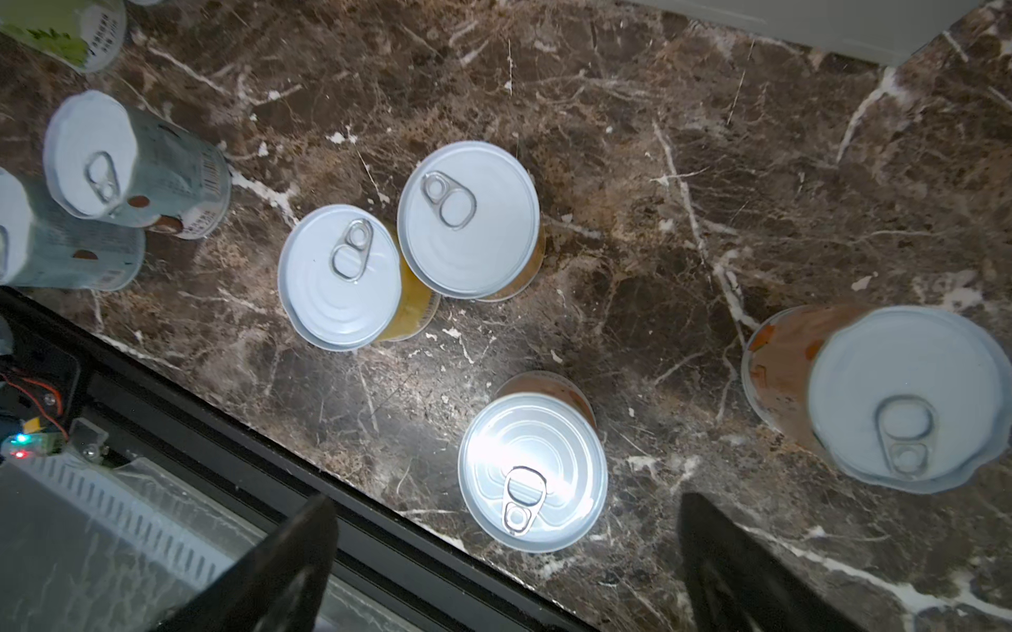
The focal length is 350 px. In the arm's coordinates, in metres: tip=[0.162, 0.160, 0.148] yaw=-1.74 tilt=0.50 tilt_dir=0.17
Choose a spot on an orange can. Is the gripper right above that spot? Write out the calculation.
Orange can: at (533, 470)
Going straight down, the gripper lands at: (532, 420)
Error right in the picture ≈ 0.000 m
Error up in the picture ≈ -0.023 m
Picture right, in the arm's axes = (cos(yaw), sin(yaw)) = (cos(-1.74), sin(-1.74)) = (-0.168, -0.986)
Picture up, in the arm's axes = (-sin(yaw), cos(yaw)) = (0.986, -0.168)
Move = error right × picture right + error up × picture up = 0.000 × (-0.168, -0.986) + (-0.023) × (0.986, -0.168) = (-0.023, 0.004) m
Goal = tip + move = (0.162, 0.160) + (-0.023, 0.004) = (0.139, 0.164) m
Length of the move = √((-0.023)² + 0.004²) = 0.023 m
Lined up (within 0.02 m)? 0.023 ≥ 0.02, so no
